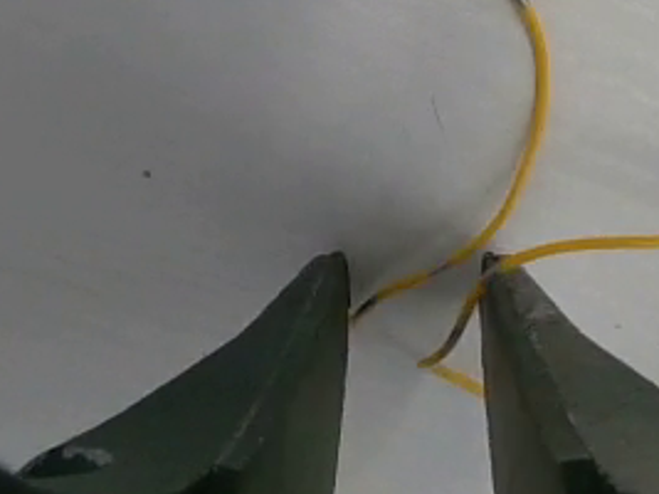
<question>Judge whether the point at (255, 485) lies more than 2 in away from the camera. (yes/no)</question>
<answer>yes</answer>
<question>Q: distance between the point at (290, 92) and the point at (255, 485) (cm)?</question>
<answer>Roughly 7.5 cm in a straight line.</answer>
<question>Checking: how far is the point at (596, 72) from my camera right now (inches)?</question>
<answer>That's 5.3 in.</answer>
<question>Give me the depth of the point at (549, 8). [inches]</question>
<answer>The depth is 5.1 in.</answer>
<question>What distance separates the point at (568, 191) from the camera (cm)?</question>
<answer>I'd say 14.5 cm.</answer>
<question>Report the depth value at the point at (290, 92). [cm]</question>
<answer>I'd say 13.8 cm.</answer>
